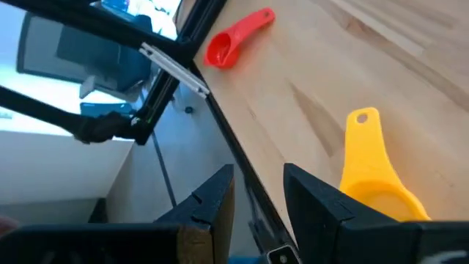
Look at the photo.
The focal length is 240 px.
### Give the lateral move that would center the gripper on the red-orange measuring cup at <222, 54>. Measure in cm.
left 4.0 cm

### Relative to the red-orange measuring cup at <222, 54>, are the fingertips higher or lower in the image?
lower

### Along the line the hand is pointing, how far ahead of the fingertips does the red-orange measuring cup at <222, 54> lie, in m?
0.340 m

